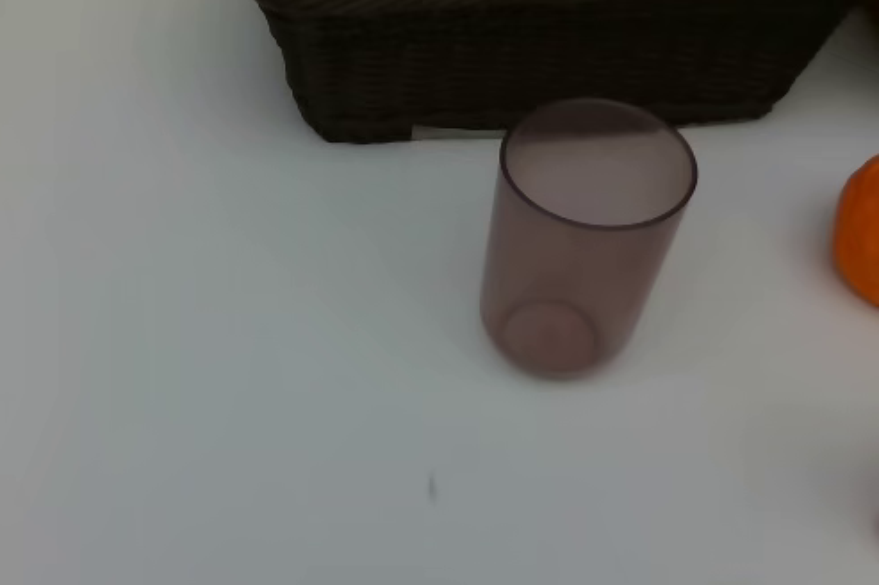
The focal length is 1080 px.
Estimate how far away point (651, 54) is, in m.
0.49
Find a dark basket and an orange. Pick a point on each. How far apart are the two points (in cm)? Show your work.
Dark basket: pixel (541, 43), depth ≈ 48.2 cm
Orange: pixel (862, 230), depth ≈ 46.4 cm
Gap across the image ≈ 15.7 cm
Depth gap = 48.2 - 46.4 = 1.8 cm
Total distance = √(gap across the image² + depth gap²) = √(15.7² + 1.8²) = 15.8 cm
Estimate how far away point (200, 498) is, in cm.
41.8
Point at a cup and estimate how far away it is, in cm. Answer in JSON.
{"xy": [585, 236], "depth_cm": 37.4}
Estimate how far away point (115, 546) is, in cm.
40.5
